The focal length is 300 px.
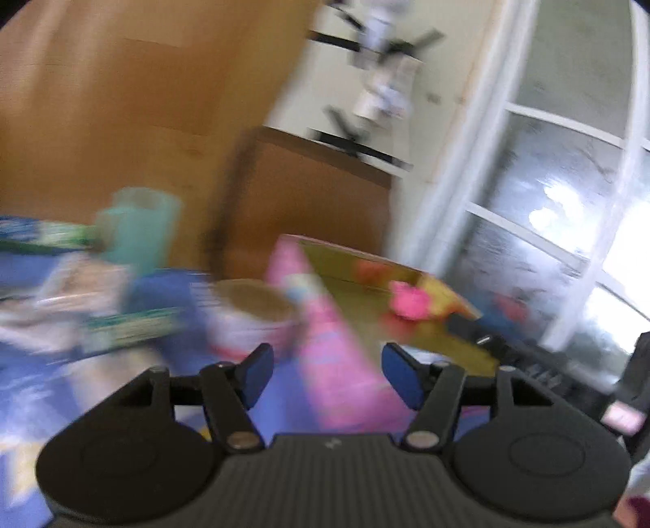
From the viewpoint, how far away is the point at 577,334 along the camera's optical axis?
1.314 feet

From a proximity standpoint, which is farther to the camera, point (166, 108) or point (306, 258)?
point (306, 258)

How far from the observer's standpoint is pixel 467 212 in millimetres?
647

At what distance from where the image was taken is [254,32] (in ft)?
1.074

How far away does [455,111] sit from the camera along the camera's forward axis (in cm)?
60.3

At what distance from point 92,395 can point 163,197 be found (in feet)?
0.932

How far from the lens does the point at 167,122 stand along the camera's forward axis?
34.6cm

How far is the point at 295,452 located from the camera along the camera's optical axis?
0.176ft

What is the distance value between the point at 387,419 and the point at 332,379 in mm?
61

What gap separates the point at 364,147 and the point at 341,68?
158 millimetres

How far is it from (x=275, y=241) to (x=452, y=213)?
1.404 ft

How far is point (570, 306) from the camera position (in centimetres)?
41.0

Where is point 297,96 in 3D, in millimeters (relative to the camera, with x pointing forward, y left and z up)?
(427, 58, 295)

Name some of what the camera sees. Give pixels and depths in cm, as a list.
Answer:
- round pale bowl [254, 315]: 25.7 cm
- teal cup [140, 228]: 31.1 cm

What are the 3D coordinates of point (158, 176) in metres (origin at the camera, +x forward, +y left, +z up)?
(0.380, 0.262, 0.151)

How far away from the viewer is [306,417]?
0.232 m

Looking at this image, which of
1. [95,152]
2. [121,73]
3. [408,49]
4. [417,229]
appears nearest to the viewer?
[121,73]

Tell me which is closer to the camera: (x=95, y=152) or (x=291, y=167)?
(x=95, y=152)
